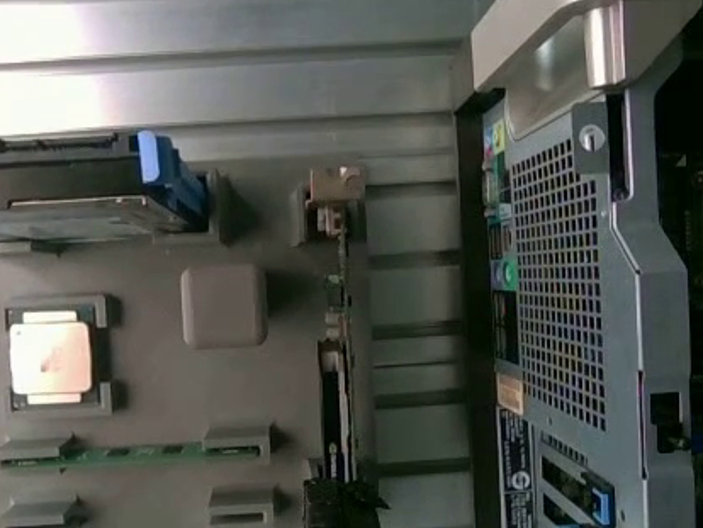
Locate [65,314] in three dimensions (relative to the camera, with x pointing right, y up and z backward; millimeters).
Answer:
(-153, -27, -347)

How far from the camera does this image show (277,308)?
0.372 meters

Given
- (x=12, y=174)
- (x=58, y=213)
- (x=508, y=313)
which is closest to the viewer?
(x=12, y=174)

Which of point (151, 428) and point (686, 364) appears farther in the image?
point (151, 428)

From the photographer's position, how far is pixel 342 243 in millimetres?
300

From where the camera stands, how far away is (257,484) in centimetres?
36.6

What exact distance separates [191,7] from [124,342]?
191 millimetres

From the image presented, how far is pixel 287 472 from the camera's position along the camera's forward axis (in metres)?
0.370

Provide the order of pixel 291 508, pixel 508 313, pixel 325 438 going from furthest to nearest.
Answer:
pixel 291 508
pixel 508 313
pixel 325 438

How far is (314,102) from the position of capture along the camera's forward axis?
38.2 centimetres

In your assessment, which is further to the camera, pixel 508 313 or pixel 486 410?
pixel 486 410

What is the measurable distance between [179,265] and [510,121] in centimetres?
18.8

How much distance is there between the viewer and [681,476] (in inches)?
8.67

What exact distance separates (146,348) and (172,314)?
2.4 centimetres

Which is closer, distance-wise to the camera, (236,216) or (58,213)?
(58,213)

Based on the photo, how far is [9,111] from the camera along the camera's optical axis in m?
0.367

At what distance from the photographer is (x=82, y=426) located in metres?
0.357

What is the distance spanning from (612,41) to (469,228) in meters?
0.153

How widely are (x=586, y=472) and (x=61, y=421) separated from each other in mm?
268

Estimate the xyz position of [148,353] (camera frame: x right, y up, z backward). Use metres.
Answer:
(-0.112, -0.050, -0.362)

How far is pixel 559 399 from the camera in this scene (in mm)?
287

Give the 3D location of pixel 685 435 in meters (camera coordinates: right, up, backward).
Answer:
(0.108, -0.056, -0.221)

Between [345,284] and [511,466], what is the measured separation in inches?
6.07
